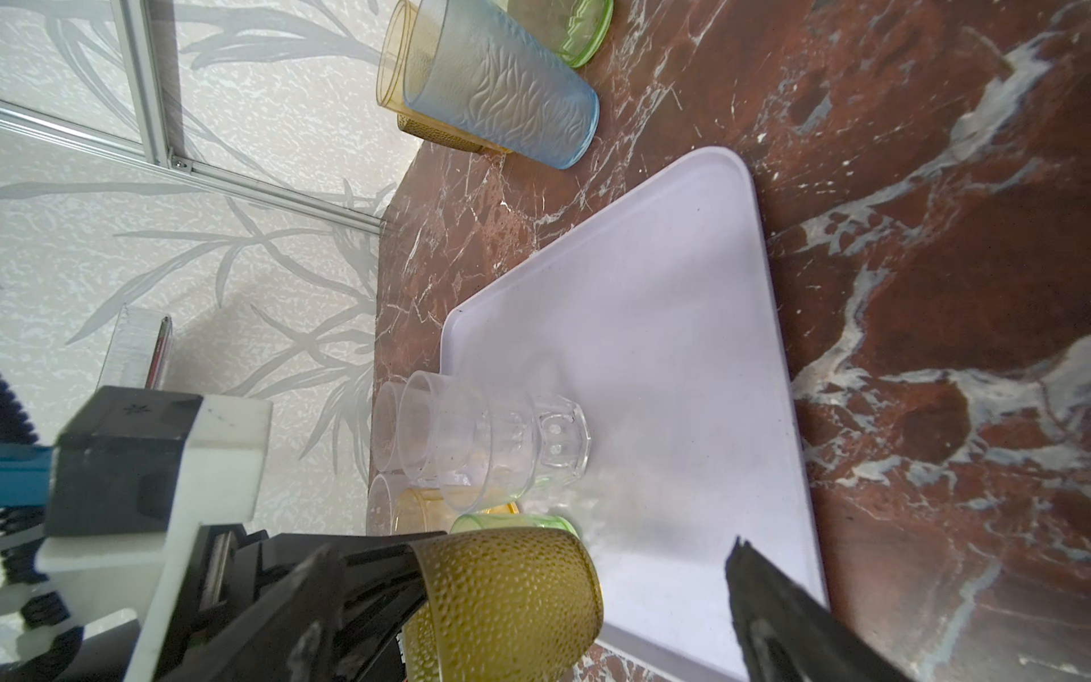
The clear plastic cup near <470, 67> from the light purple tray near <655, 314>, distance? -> About 192 millimeters
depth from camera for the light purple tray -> About 249 millimeters
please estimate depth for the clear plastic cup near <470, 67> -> About 250 millimeters
